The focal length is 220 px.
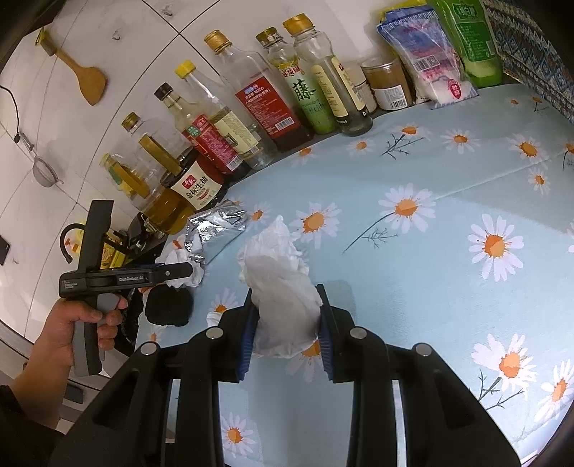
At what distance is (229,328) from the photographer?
0.08m

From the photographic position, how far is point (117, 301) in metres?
0.19

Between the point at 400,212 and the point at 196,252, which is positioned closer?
the point at 400,212

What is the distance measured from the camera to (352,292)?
184 mm

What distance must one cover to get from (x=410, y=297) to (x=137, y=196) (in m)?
0.51

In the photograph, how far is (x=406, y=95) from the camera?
0.25 m

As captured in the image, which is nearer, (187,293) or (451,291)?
(451,291)

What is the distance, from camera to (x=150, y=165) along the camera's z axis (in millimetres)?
389

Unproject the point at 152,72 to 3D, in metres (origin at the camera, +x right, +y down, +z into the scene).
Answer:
(-0.261, -0.328, 0.283)

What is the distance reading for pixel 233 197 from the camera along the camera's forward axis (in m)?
0.41

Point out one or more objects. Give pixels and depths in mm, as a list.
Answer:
- crumpled tissue (283,287): 108 mm

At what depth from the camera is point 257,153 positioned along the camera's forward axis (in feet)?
1.21

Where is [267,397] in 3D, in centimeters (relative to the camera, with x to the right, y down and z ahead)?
(-1.6, 15.0, 16.7)

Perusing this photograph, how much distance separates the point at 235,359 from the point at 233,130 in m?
0.35

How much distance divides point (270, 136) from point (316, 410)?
39.3 centimetres

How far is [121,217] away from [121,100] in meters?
0.49

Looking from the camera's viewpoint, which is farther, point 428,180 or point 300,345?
point 428,180

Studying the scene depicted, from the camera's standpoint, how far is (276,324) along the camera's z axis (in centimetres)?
10.6
